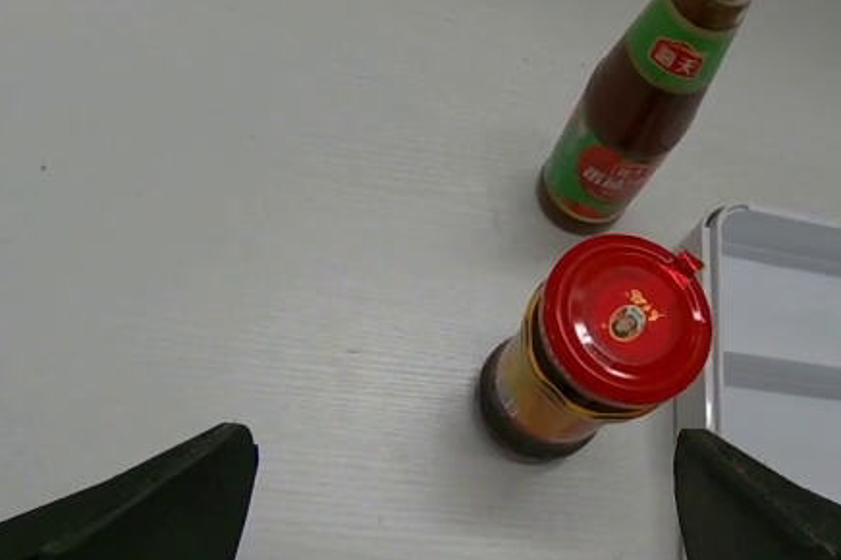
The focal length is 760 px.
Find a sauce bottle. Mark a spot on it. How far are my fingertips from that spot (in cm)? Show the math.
Where the fingertips would meet: at (459, 444), depth ≈ 14.9 cm
Sauce bottle: at (641, 101), depth ≈ 33.1 cm
Ahead = object depth − fingertip depth = 33.1 − 14.9 = 18.2 cm
Right of the fingertips ≈ 7.3 cm
Down from the fingertips ≈ -12.9 cm
Distance = √(ahead² + right² + down²) = √(18.2² + 7.3² + (-12.9)²) = 23.5 cm
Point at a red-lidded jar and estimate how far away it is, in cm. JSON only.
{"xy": [614, 333], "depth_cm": 27.0}
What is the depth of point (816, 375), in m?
0.43
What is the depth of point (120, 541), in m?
0.10
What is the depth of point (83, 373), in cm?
35.8
